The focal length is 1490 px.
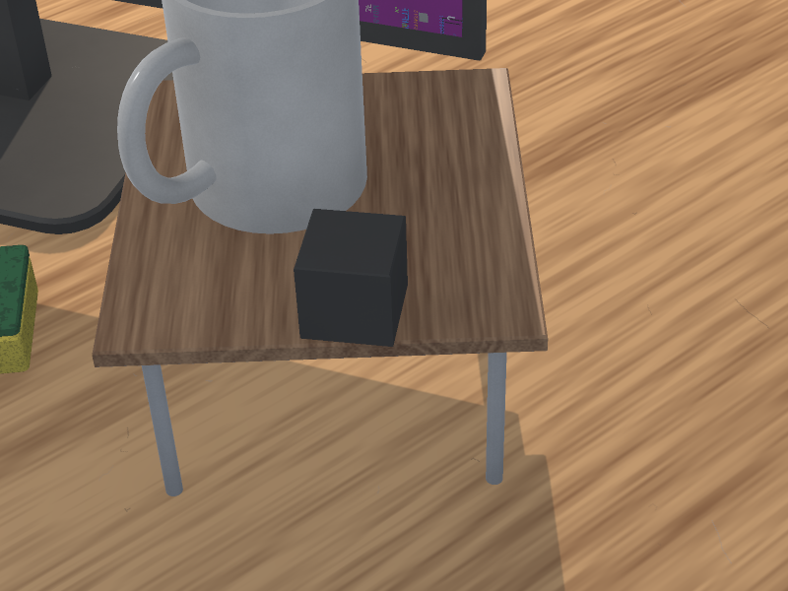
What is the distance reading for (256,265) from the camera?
0.569 meters

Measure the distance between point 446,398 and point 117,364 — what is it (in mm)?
164

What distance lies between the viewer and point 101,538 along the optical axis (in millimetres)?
593

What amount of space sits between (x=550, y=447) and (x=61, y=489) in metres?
0.202

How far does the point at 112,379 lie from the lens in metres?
0.660

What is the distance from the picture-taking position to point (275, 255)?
0.573 metres

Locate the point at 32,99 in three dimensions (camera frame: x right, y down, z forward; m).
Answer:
(-0.196, -0.106, 0.810)

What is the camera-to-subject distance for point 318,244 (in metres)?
0.524

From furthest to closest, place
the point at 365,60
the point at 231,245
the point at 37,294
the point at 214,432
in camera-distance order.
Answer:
1. the point at 365,60
2. the point at 37,294
3. the point at 214,432
4. the point at 231,245

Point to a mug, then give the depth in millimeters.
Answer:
(255, 110), 545 millimeters

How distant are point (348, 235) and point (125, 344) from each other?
0.295ft

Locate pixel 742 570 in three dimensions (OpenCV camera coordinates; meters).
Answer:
(0.133, 0.105, 0.573)

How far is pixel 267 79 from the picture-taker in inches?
21.10

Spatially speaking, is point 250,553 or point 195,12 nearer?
point 195,12

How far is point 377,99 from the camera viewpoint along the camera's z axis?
25.60 inches

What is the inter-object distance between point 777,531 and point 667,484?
0.155 ft

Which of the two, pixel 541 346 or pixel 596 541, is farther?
pixel 596 541

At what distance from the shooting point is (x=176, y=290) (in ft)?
1.836
